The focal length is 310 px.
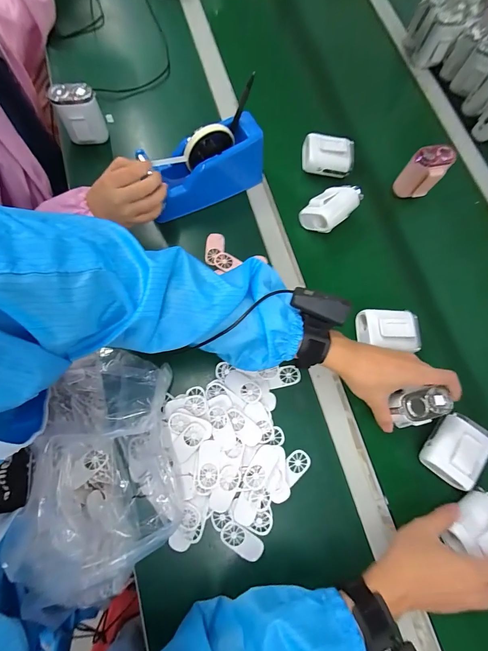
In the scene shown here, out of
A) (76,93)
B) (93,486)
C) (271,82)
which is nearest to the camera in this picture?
(93,486)

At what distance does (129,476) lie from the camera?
0.408 meters

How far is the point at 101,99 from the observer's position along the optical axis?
610 mm

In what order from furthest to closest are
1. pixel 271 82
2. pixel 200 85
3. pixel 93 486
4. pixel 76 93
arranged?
pixel 271 82 → pixel 200 85 → pixel 76 93 → pixel 93 486

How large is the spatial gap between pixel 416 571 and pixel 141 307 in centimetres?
40.5

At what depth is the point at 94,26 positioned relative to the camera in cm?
69.9

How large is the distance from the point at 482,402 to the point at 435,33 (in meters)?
0.739

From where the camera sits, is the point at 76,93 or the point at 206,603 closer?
the point at 206,603

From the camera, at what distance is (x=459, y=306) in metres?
0.597

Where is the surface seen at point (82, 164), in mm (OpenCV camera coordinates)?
(-313, -311, 614)

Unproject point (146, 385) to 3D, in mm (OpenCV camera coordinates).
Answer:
(-127, 78, 408)

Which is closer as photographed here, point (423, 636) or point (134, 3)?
point (423, 636)

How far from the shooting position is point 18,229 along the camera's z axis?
24.0cm

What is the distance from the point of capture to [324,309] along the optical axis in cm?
37.4

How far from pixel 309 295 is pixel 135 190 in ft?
0.876

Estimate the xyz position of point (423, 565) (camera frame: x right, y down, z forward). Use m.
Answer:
(0.198, 0.265, 0.341)

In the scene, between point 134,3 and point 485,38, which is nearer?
point 485,38

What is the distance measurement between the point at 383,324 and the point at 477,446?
20.0cm

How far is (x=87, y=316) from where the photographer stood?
27.3cm

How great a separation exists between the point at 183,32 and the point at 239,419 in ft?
2.532

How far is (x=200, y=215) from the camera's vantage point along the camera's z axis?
1.824ft

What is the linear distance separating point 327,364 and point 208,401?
6.74 inches

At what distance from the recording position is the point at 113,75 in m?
0.760
